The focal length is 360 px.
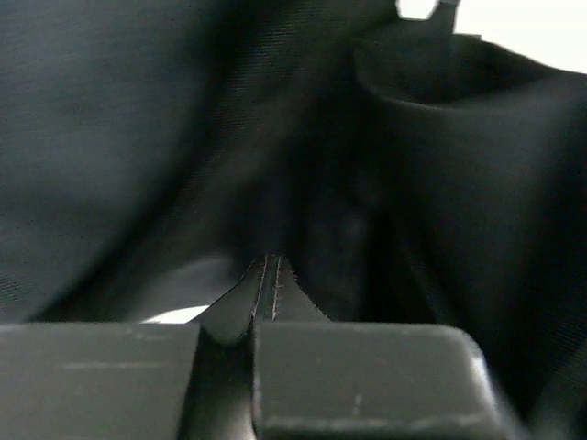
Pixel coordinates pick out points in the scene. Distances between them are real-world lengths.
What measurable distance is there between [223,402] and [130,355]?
0.029 meters

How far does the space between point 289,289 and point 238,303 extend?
1.8 centimetres

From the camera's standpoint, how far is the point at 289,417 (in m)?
0.029

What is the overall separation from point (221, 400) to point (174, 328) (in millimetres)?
26

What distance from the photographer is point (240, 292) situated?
0.101m

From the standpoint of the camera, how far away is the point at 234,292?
0.101 metres

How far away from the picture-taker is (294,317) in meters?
0.083

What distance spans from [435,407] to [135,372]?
0.026m

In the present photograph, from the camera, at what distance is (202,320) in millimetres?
81

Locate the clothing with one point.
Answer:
(138,137)

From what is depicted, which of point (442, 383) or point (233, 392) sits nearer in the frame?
point (442, 383)

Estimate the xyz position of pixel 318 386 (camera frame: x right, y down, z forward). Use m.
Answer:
(0.003, 0.014, 0.031)

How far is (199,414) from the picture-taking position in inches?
1.73

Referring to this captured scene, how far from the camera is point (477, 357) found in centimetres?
3.3

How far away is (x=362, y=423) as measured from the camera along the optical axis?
0.096ft

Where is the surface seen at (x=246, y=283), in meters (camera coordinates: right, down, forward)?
(-0.012, 0.018, 0.108)

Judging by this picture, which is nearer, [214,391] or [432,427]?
[432,427]
